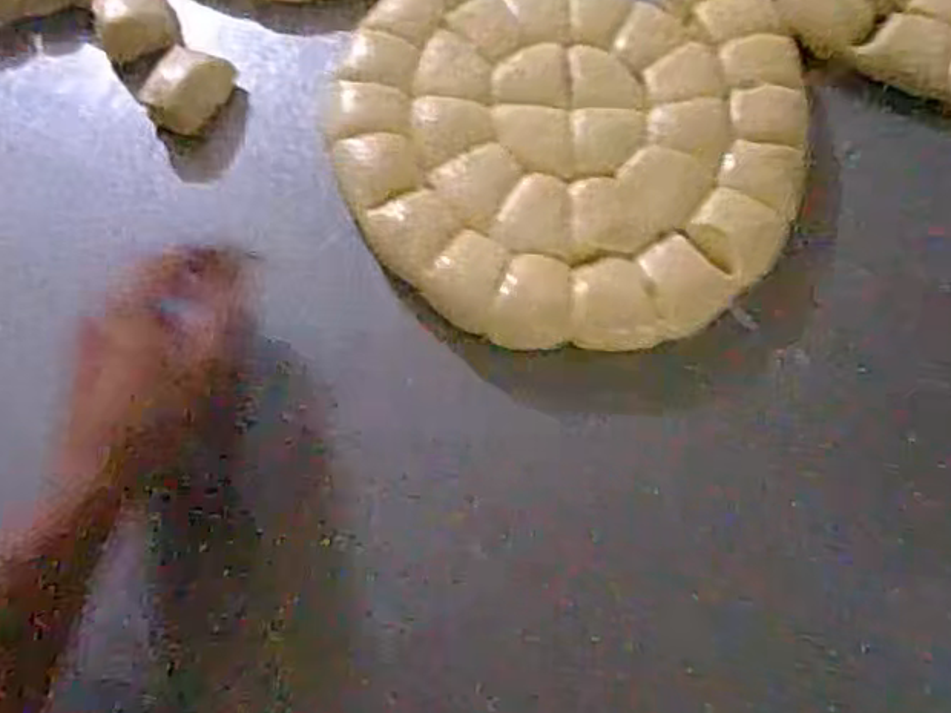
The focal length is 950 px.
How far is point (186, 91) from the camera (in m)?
0.529
